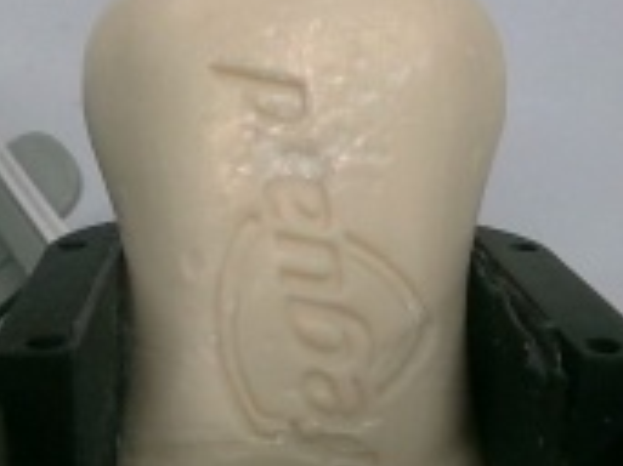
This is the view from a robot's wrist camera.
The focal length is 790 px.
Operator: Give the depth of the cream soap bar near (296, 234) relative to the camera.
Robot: 9.1 cm
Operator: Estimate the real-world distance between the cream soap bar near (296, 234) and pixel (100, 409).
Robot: 2.9 cm
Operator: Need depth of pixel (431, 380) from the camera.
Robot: 9.3 cm
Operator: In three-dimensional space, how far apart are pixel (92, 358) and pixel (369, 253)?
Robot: 3.3 cm
